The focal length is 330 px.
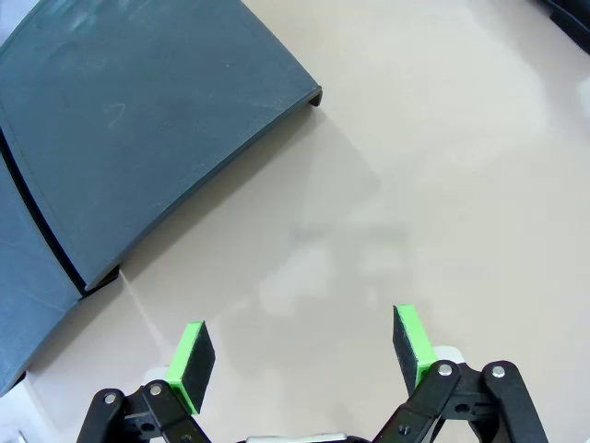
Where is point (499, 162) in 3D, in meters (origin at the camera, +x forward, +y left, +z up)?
(0.230, -0.160, 0.051)

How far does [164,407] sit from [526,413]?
106mm

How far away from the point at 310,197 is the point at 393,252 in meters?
0.074

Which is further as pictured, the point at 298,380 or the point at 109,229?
the point at 298,380

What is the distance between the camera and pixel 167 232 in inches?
10.54

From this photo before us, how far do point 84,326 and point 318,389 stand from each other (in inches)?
9.13

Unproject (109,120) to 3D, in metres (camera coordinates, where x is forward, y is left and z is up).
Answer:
(0.197, 0.129, 0.073)

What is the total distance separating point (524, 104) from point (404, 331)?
23.8 cm

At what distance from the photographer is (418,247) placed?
23.5 cm

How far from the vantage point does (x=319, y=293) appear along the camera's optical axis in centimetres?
24.4

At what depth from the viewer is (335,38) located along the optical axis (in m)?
0.261

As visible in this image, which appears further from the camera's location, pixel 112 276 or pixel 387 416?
pixel 112 276

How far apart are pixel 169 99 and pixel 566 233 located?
319 mm

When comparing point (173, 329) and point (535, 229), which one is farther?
point (173, 329)

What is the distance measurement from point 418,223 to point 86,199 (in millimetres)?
240

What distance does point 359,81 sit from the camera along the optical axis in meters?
0.254

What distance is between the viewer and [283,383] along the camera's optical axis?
0.241 m

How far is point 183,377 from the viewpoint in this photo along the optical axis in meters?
0.105

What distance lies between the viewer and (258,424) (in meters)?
0.240

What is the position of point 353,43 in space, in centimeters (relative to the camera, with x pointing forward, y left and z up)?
(25.8, -4.9, 15.9)

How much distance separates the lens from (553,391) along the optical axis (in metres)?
0.201
